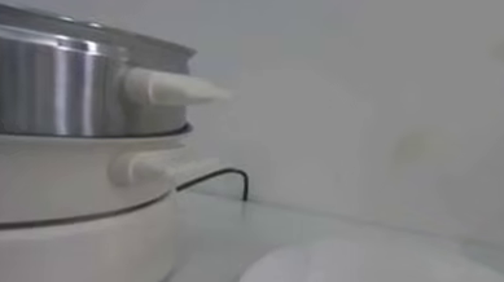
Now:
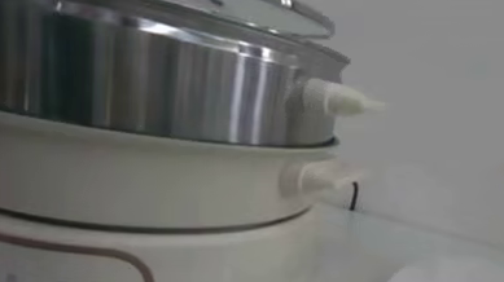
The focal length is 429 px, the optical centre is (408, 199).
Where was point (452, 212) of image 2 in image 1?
[345, 199]
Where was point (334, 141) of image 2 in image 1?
[186, 130]
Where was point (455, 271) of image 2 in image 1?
[333, 252]
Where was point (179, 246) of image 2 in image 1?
[1, 238]
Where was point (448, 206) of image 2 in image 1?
[341, 193]
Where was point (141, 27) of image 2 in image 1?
out of view
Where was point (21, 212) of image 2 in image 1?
out of view
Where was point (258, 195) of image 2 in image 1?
[94, 186]
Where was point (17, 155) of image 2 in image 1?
out of view
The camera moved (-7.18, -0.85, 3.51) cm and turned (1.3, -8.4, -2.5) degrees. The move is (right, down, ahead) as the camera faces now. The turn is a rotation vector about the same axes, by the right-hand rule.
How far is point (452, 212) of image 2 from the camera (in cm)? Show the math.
In image 1: (345, 199)
Lens distortion: small
Corrected for the turn = (345, 199) rotated by (-1.3, 8.4, 2.5) degrees = (408, 207)
Shift in x = 408 − 452 = -44 px
Pixels from centre = 408 − 408 = 0 px
Depth = (focal length × move right − pixels from centre × move ahead) / shift = (429 × (-7.18) − 0 × 3.51) / (-44) = (-3080.22 − 0) / (-44) = -3080.22 / (-44) = 70.0 cm
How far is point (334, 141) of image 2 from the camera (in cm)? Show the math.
In image 1: (186, 130)
Lens distortion: small
Corrected for the turn = (186, 130) rotated by (-1.3, 8.4, 2.5) degrees = (264, 136)
Shift in x = 264 − 334 = -70 px
Pixels from centre = 264 − 408 = -144 px
Depth = (focal length × move right − pixels from centre × move ahead) / shift = (429 × (-7.18) − (-144) × 3.51) / (-70) = (-3080.22 − (-505.44)) / (-70) = -2574.78 / (-70) = 36.8 cm
